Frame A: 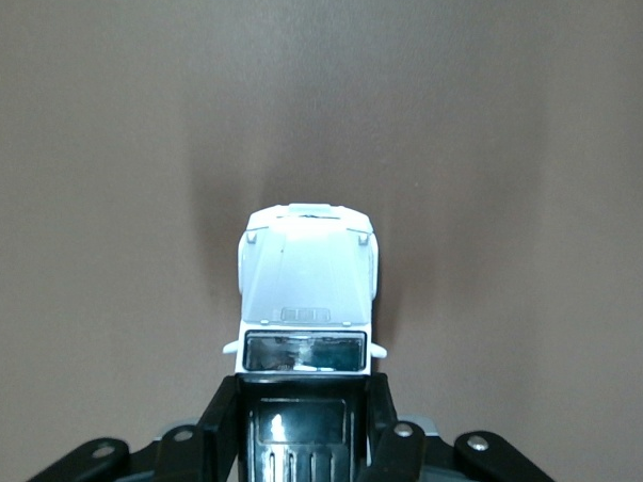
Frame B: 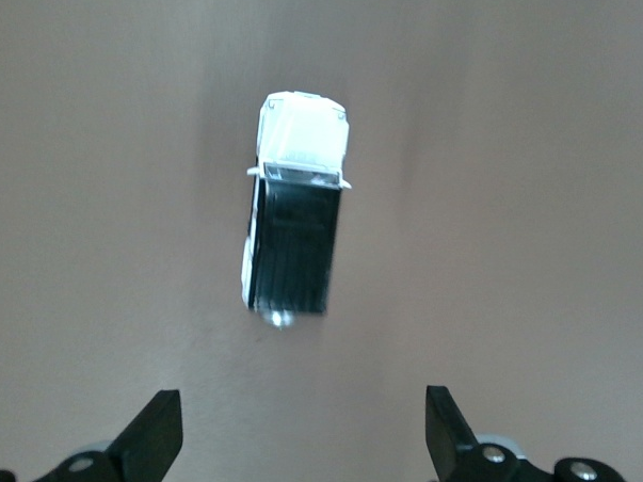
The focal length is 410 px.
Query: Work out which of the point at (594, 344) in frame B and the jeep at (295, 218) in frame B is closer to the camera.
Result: The jeep at (295, 218) in frame B.
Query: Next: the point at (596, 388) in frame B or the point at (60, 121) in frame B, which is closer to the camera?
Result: The point at (60, 121) in frame B.
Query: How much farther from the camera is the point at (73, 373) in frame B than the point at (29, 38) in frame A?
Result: 9.5 centimeters.
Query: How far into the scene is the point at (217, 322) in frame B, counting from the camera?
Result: 27.0 centimeters.
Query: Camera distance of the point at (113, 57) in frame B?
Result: 23.7 centimeters.
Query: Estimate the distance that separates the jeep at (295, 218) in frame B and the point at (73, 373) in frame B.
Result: 18.0 centimeters.
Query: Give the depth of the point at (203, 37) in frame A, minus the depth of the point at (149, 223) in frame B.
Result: -9.1 centimeters.
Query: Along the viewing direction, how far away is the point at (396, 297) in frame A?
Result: 17.7 centimeters.
